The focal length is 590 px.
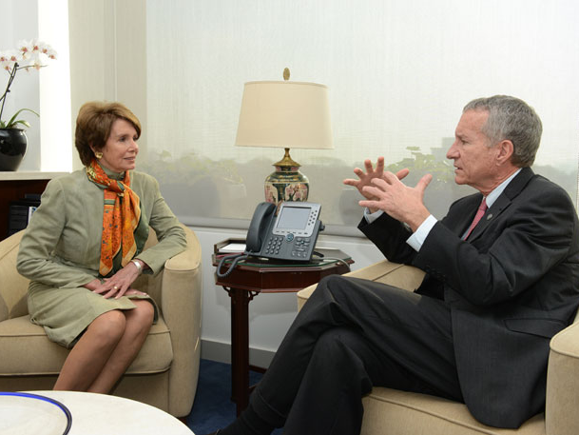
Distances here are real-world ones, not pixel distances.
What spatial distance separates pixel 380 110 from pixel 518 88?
62 centimetres

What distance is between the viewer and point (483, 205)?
6.50 ft

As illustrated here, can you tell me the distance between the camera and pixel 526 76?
8.15ft

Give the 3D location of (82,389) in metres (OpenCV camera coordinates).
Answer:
(-0.71, 0.59, 2.03)

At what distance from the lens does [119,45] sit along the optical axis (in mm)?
3422

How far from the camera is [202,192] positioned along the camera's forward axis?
3.30m

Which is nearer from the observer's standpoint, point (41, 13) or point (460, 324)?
point (460, 324)

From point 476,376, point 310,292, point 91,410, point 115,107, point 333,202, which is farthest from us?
point 333,202

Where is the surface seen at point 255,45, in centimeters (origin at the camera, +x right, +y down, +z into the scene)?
(-18, -89, 304)

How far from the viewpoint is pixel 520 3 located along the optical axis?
8.13 feet

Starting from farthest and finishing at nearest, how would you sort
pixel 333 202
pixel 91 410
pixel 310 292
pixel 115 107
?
pixel 333 202, pixel 115 107, pixel 310 292, pixel 91 410

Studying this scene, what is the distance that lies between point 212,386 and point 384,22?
1907 millimetres

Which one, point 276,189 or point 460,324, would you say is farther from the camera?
point 276,189

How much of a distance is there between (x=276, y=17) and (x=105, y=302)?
1667 millimetres

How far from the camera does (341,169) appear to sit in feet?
9.56

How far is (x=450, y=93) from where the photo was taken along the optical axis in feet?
8.64

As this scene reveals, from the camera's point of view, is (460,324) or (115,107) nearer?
(460,324)

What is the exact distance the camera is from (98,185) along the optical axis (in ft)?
7.67

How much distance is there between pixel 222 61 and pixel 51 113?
1062 millimetres

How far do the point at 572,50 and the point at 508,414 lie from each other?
161 cm

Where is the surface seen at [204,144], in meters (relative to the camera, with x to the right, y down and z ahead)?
(-0.47, -0.40, 3.24)

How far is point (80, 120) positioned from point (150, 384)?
42.1 inches

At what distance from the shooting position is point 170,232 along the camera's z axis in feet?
8.38
